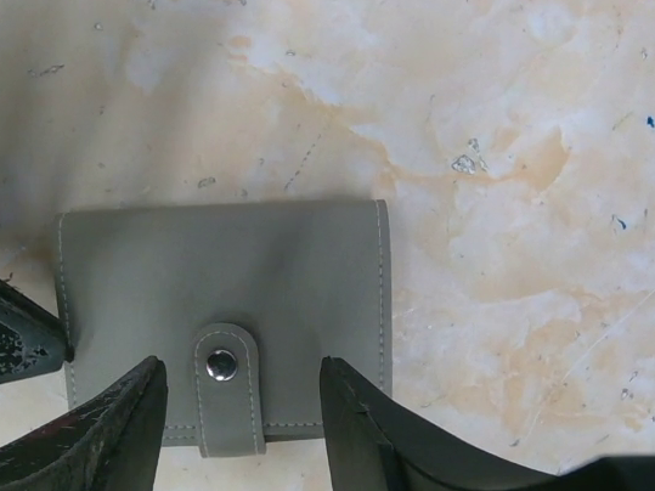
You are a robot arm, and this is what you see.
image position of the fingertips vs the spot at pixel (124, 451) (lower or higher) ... higher
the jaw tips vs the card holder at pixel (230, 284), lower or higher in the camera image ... lower
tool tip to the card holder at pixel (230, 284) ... 28 millimeters
